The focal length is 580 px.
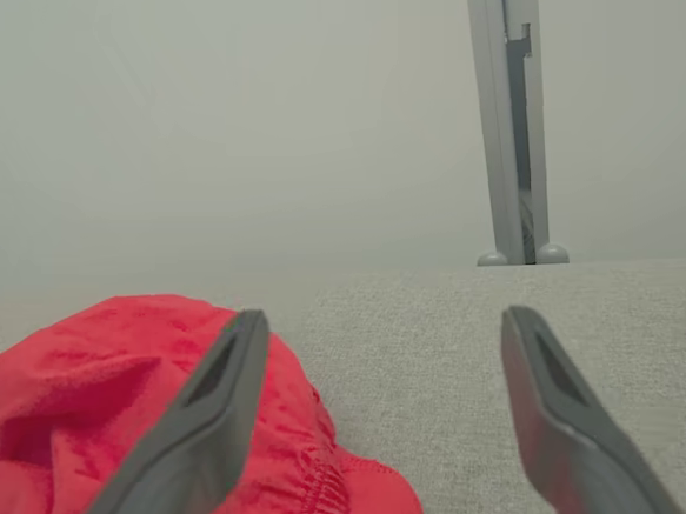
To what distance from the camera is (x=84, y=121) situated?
80.3 centimetres

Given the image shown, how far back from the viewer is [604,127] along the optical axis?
0.631 meters

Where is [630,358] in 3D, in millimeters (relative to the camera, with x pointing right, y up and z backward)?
(149, -53, -290)

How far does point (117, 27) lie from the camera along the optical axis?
2.396ft

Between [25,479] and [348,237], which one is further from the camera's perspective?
[348,237]

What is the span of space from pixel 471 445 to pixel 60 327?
0.648 ft

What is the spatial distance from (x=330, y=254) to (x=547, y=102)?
1.097 feet

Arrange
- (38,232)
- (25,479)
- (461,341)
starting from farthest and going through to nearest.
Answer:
1. (38,232)
2. (461,341)
3. (25,479)

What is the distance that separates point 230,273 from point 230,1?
36.0 centimetres

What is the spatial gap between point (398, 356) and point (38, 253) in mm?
782

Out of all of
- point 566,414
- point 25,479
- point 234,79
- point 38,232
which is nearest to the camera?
point 566,414

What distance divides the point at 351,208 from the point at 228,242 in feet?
0.632

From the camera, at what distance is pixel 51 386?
0.241 metres

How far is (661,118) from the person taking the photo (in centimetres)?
60.8

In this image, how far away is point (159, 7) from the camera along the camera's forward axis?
0.707m

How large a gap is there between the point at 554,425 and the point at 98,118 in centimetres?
82.6

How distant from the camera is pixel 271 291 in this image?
0.473 metres

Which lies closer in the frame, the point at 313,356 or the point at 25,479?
the point at 25,479

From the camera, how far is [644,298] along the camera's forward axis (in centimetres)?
34.3

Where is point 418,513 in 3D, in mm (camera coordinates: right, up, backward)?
(26, -89, -196)

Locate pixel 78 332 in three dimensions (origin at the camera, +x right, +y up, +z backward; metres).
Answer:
(-0.122, -0.035, -0.273)

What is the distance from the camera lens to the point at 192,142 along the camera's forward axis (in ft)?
2.545

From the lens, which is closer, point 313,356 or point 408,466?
point 408,466
